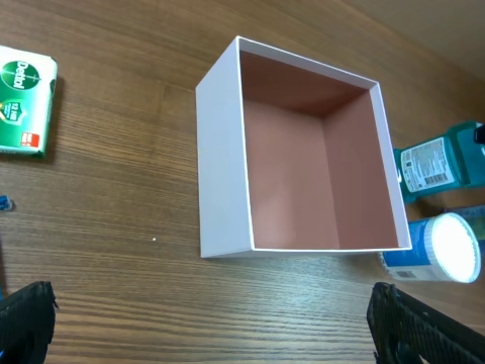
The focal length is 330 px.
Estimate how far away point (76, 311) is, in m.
0.26
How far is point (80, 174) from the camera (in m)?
0.29
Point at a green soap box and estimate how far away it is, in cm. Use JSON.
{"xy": [6, 119], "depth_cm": 25.0}
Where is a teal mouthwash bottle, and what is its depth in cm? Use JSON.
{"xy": [447, 163], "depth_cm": 39.0}
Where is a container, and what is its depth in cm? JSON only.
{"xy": [442, 258], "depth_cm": 36.2}
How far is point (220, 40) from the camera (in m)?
0.41
